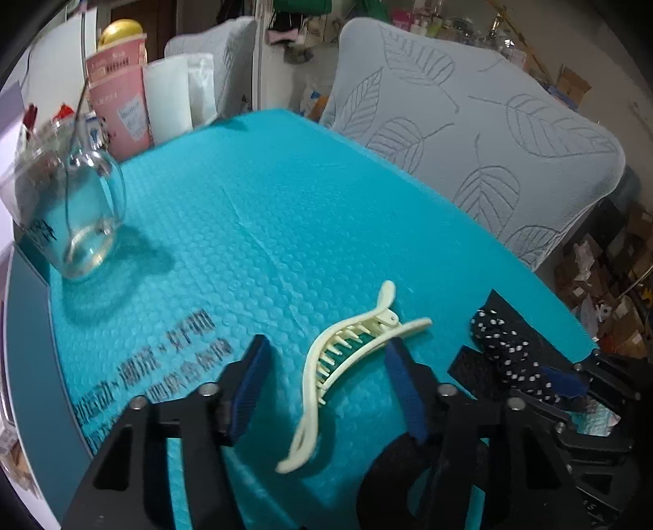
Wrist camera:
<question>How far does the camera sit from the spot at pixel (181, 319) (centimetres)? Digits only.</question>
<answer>12.5</answer>
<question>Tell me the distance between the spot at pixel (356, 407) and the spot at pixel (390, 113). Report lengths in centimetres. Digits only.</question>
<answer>35.4</answer>
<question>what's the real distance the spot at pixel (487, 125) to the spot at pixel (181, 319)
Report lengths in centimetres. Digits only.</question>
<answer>36.0</answer>
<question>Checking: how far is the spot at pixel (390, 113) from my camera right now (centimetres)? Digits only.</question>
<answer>29.1</answer>
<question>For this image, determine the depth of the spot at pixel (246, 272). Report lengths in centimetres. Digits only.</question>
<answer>14.8</answer>
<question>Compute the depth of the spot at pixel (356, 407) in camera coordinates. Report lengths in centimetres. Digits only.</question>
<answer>11.0</answer>
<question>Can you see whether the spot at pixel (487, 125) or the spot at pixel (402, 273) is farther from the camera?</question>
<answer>spot at pixel (487, 125)</answer>
